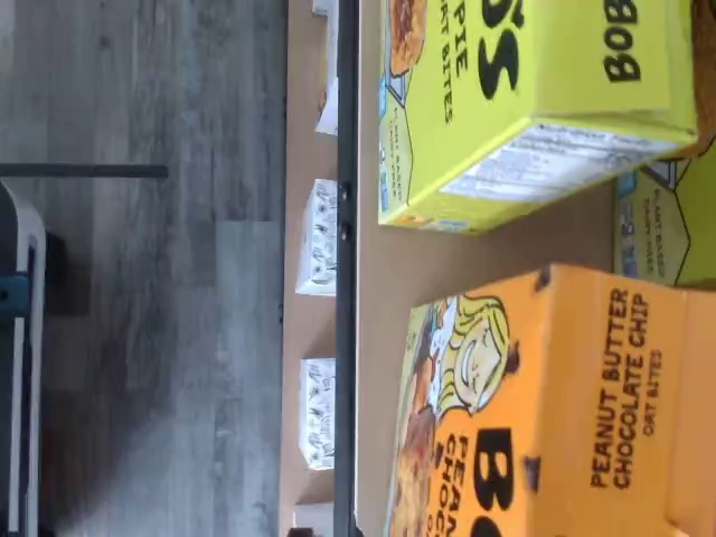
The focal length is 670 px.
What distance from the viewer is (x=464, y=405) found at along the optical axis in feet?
0.673

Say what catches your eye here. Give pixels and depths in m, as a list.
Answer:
- orange box (558, 414): 0.159 m
- grey plank floor (144, 336): 0.985 m

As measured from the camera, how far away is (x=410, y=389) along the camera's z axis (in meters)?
0.278

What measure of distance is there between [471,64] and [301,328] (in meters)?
0.780

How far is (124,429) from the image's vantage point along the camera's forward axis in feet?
3.165

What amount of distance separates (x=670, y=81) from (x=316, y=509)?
0.828 m

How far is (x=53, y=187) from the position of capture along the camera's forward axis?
0.988m

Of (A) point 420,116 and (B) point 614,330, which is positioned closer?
(B) point 614,330

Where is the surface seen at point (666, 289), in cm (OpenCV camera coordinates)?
(7.3, 0.2, 16.7)

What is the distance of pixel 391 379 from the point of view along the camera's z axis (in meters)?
0.306

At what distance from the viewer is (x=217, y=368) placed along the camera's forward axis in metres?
1.000

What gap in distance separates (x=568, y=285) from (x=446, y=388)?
75 mm

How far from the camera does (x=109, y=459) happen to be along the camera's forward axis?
3.137 ft

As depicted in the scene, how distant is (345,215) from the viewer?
1.106 ft

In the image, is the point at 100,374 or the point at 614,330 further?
the point at 100,374

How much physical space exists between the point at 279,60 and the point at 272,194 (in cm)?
21.6

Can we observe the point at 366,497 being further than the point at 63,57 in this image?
No

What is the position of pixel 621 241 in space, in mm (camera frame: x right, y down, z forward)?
(121, -19, 324)
